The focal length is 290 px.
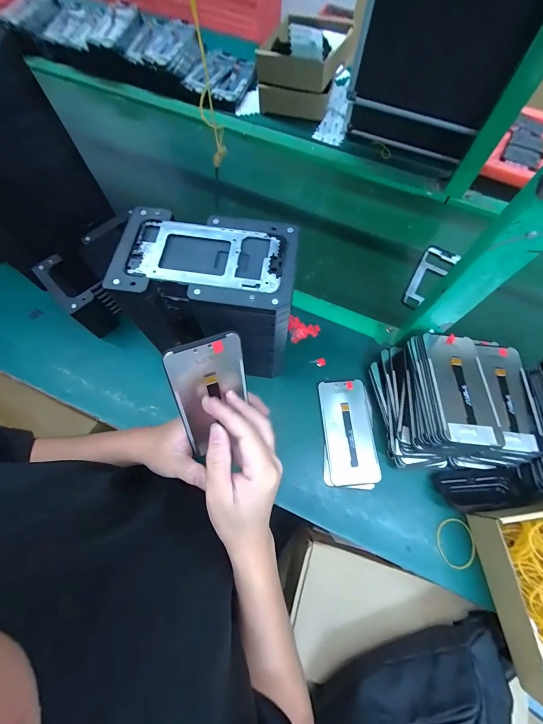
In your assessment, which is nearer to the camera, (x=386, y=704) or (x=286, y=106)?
(x=386, y=704)

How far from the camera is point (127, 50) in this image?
2.474 ft

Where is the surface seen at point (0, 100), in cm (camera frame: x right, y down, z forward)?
(-28.4, -27.4, 30.8)

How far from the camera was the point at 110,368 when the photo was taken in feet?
1.685

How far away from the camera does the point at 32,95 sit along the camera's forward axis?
0.326 m

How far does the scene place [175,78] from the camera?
27.79 inches

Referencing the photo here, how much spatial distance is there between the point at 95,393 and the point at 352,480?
17.08 inches

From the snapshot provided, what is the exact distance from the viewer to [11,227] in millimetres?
431

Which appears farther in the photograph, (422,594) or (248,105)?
(248,105)

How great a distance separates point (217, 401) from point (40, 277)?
395mm

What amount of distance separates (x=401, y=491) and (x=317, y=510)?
0.128m

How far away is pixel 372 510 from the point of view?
430 mm

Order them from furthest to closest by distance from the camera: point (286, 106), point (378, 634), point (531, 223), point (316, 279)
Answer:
point (286, 106) → point (316, 279) → point (378, 634) → point (531, 223)

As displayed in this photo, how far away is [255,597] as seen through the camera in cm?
28.0

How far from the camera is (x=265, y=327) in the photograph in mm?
320

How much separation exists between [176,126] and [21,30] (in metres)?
0.387

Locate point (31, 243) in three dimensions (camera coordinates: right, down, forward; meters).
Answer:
(-0.374, -0.184, 0.459)

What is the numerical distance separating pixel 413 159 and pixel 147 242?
0.685m

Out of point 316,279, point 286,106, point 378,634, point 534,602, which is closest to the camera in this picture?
point 534,602

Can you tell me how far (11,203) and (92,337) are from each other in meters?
0.215

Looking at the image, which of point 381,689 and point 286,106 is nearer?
point 381,689

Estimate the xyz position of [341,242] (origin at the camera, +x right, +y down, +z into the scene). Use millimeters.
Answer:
(147, -249, 616)

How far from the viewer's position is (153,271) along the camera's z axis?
0.995 feet
